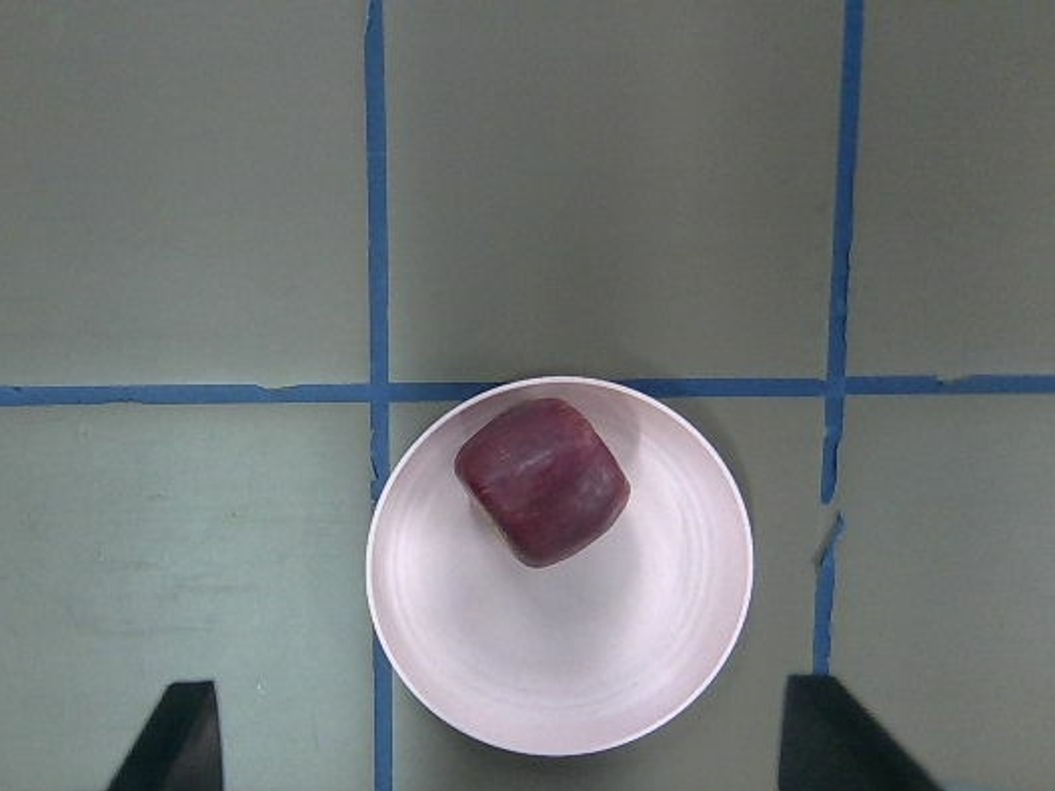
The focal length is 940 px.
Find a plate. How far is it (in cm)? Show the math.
Position in the image: (577, 655)
Endpoints: (367, 565), (751, 565)
Size in pixels = 751 − 367 = 384 px
Physical size ≈ 19.5 cm
Distance = focal length × physical size / size in pixels = 940 × 19.5 / 384 = 47.7 cm
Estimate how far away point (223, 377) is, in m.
0.486
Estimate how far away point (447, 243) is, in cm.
47.9
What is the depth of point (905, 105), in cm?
47.2
